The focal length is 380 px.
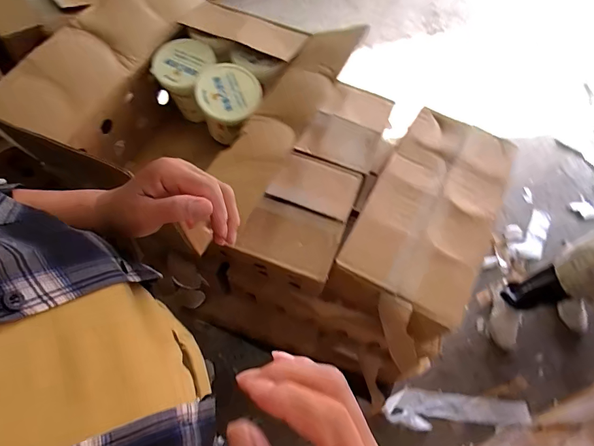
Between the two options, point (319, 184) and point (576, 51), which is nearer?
point (319, 184)

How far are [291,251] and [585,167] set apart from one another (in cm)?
181.7

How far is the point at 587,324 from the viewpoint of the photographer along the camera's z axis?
56.04 inches

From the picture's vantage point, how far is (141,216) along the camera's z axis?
1.076ft

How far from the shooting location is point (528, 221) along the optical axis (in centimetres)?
167.0

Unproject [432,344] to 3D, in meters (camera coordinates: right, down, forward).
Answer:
(0.284, 0.256, 0.790)

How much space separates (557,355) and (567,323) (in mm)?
131

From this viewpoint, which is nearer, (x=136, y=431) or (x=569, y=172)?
(x=136, y=431)

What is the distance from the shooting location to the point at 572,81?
6.830ft

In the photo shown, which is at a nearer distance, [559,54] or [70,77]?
[70,77]

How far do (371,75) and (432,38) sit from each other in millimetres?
414

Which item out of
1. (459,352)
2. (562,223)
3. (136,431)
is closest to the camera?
(136,431)

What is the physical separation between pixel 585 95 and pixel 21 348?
103.37 inches

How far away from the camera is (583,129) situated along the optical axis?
76.35 inches

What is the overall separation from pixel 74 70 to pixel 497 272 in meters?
1.514

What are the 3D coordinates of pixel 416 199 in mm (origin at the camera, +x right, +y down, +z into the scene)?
(249, -50, 785)

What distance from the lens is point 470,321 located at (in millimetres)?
1482

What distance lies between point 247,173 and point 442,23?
83.64 inches

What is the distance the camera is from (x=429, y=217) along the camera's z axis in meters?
0.772

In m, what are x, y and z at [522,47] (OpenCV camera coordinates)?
(1.319, -1.027, 2.202)

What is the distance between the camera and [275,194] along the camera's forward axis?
751 millimetres

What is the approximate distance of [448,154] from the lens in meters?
0.831

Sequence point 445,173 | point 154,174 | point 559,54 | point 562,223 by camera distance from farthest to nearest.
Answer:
1. point 559,54
2. point 562,223
3. point 445,173
4. point 154,174
